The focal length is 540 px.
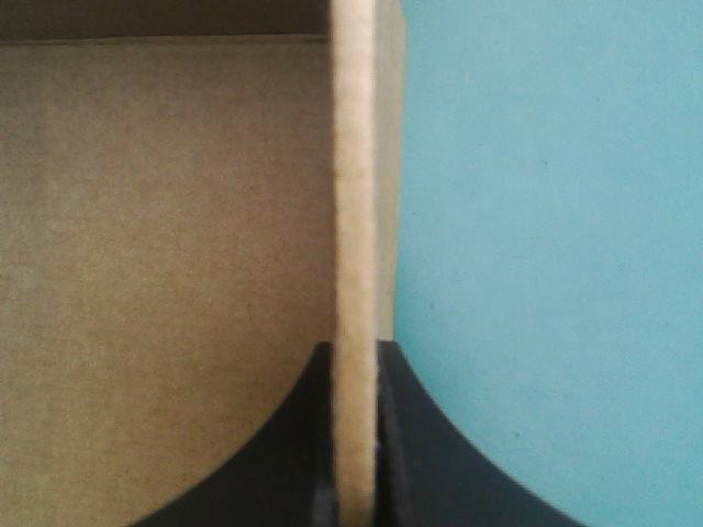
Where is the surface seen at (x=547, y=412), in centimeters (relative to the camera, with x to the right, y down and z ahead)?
(11.6, 10.3, 32.2)

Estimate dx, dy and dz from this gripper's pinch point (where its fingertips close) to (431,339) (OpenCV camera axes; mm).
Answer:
(49, 31, 215)

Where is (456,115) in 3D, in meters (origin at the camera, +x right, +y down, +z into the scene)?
(0.072, -0.083, 0.368)

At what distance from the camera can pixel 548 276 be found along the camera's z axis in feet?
1.113

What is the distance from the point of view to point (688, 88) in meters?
0.358

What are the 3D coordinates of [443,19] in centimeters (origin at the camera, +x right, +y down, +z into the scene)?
(6.5, -15.4, 38.4)

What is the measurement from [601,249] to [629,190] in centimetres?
4.3

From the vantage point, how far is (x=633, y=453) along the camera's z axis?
1.029ft

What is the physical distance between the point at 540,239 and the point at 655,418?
121 millimetres

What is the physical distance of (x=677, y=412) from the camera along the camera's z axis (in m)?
0.317

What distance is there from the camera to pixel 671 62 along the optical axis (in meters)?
0.363

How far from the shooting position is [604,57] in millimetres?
367

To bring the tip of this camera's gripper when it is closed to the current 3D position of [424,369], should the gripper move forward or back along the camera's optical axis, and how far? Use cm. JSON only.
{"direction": "forward", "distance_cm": 21.2}

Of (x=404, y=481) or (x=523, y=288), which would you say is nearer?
(x=404, y=481)

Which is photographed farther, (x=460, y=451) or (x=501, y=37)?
(x=501, y=37)

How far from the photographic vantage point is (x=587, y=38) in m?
0.371

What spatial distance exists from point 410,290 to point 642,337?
140 mm

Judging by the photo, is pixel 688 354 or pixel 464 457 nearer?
pixel 464 457

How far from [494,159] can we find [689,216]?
0.402 ft

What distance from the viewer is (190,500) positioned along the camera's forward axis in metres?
0.064

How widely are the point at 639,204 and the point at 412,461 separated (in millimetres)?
324

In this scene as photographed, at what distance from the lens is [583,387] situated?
1.063 ft

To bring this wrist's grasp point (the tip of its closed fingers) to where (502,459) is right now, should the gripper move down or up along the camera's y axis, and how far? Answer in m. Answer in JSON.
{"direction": "down", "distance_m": 0.097}

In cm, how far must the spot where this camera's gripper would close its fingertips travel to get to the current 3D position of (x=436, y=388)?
22.3

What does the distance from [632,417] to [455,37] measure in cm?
26.8
